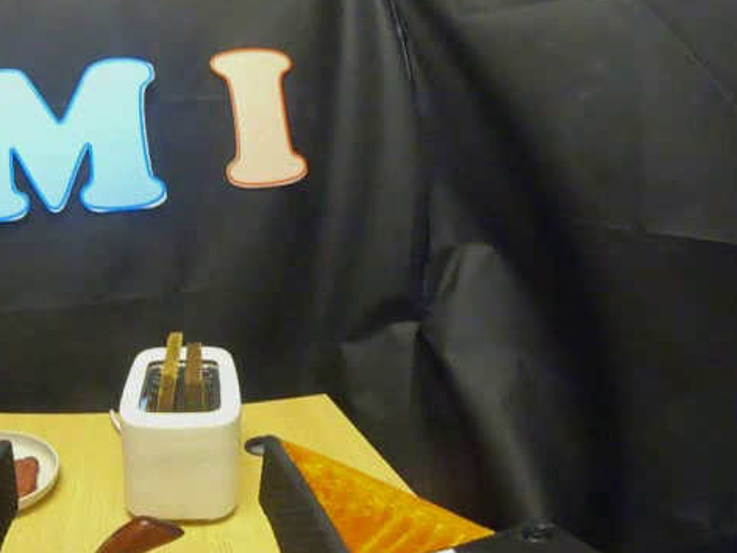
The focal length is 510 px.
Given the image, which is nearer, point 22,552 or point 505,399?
point 22,552

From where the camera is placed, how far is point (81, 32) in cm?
73.6

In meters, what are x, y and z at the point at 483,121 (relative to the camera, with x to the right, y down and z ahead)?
(0.250, -0.323, 0.940)

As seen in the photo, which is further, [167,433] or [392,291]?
[392,291]

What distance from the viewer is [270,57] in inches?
37.42

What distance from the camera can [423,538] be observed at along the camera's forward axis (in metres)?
0.099

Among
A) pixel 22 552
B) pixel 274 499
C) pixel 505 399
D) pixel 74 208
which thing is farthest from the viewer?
pixel 505 399

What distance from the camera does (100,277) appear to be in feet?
2.680

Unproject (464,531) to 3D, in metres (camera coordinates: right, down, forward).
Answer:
(0.030, 0.064, 0.102)

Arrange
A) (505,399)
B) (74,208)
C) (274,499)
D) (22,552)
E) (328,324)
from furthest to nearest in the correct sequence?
(328,324), (505,399), (74,208), (22,552), (274,499)

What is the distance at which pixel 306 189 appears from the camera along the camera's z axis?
3.358 feet

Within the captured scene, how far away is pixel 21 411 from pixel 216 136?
735 mm

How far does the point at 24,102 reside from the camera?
68.9 centimetres

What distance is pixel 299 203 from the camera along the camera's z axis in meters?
1.019

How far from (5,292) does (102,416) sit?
32.5 cm

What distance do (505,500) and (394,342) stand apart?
454 mm

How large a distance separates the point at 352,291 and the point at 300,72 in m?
0.533

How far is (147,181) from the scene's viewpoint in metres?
0.839

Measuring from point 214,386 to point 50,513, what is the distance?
26.4cm

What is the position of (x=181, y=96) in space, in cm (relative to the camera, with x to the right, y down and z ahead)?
(-33.7, -39.6, 86.1)

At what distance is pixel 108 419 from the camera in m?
0.684

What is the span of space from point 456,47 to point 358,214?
456mm
